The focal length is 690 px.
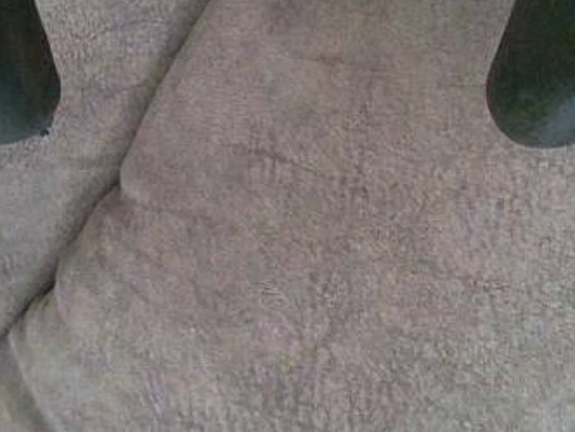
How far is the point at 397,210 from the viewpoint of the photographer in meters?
0.161

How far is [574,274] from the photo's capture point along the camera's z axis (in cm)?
15.4

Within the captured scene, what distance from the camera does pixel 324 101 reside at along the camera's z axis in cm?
16.5

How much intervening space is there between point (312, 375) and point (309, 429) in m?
0.018

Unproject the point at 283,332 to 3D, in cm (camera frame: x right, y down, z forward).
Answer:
(-0.1, 3.0, 18.4)

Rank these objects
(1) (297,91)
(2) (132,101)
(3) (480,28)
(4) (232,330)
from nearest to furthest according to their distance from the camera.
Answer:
(3) (480,28) → (1) (297,91) → (4) (232,330) → (2) (132,101)

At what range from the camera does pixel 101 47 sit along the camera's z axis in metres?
0.213

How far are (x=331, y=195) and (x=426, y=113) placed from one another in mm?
31

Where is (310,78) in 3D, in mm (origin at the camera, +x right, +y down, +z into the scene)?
(6, -34, 166)

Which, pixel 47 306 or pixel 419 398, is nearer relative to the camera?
pixel 419 398

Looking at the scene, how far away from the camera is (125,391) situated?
8.83 inches

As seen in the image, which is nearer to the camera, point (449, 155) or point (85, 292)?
point (449, 155)

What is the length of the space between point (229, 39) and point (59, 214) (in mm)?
113

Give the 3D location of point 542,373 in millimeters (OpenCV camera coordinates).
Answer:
(59, 36, 166)

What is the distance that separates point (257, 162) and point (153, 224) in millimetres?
45

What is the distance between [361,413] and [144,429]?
0.254 feet

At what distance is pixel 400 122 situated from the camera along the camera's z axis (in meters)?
0.156

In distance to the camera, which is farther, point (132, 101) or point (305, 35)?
point (132, 101)

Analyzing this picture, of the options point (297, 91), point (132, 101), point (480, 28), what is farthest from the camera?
point (132, 101)

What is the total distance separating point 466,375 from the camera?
17.1cm

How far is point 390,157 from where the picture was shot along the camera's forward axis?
0.159 m

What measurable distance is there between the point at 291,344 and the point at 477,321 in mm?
48

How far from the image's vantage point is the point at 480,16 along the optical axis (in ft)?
0.483
